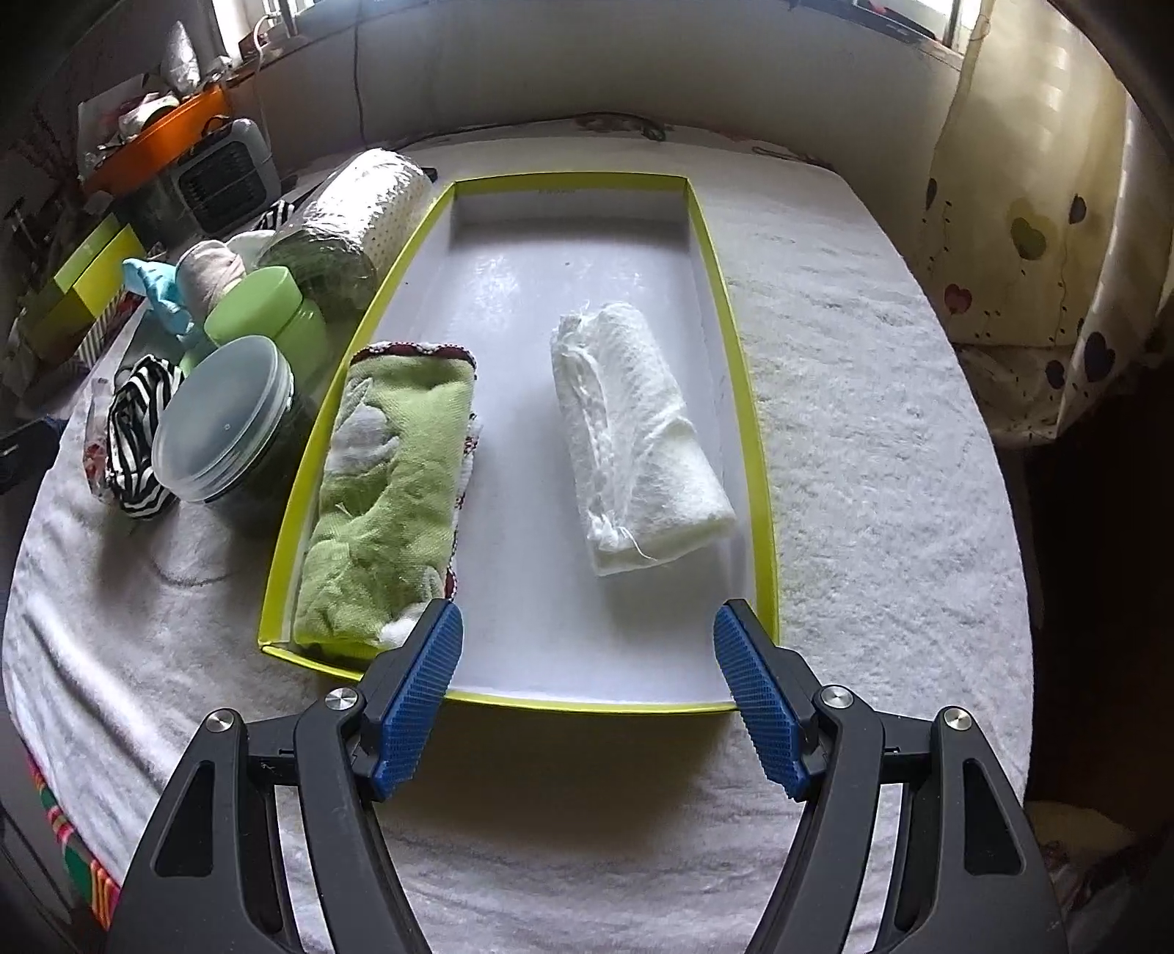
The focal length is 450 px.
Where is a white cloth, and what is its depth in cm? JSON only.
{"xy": [654, 501], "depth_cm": 13.5}
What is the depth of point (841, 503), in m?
0.16
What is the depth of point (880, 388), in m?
0.18
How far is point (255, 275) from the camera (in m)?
0.16
